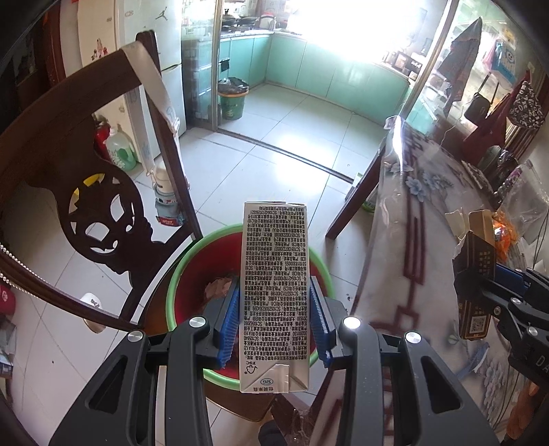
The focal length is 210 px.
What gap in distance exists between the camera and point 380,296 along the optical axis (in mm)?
233

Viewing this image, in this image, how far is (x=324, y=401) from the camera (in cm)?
17.5

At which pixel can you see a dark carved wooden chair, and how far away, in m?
[96, 191], 0.247 m

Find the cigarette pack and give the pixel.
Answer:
(475, 270)

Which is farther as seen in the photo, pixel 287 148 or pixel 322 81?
pixel 322 81

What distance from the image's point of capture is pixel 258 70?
6.562ft

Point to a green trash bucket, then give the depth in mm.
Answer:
(233, 100), 1497 mm

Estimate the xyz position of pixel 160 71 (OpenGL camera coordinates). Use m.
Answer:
(-0.189, 0.262, -0.234)

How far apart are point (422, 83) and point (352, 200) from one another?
2.599ft

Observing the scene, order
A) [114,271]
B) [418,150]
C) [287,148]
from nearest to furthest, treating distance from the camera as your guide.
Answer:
[114,271]
[418,150]
[287,148]

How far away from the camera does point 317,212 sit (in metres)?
1.244

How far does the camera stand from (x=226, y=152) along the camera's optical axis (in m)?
1.418

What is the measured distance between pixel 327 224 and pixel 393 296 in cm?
100.3

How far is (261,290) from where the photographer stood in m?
0.106

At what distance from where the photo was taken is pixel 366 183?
0.778 metres

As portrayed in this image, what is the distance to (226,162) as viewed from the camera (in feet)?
4.467

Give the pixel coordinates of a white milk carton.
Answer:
(274, 294)

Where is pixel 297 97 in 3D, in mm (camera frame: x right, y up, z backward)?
(264, 1577, -2133)

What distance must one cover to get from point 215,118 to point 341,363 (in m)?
1.786

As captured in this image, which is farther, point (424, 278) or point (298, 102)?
point (298, 102)

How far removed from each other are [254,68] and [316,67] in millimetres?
732
